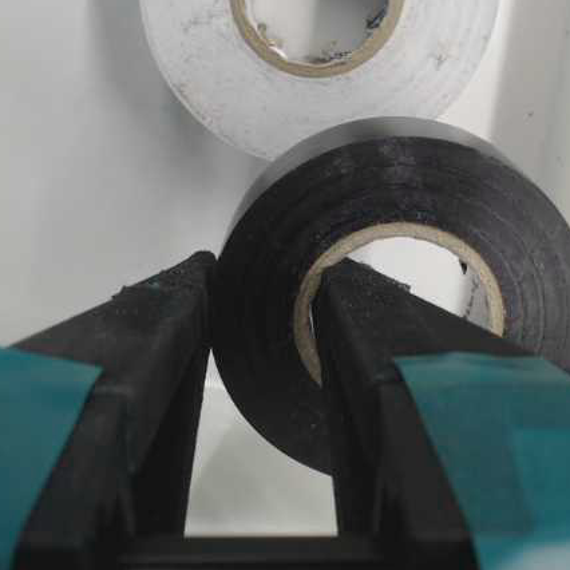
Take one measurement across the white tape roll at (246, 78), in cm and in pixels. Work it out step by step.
Real size ≈ 7.1 cm
Edges: (150, 45), (485, 45)
Size in the image = 485 − 150 = 335 px
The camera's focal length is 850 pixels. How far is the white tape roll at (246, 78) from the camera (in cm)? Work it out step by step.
Distance = focal length × real size / size in the image = 850 × 7.1 / 335 = 18.0 cm
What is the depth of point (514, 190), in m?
0.125
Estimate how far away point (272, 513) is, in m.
0.197
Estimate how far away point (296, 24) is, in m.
0.196
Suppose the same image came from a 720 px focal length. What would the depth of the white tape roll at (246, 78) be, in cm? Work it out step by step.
Distance = focal length × real size / size in the image = 720 × 7.1 / 335 = 15.3 cm
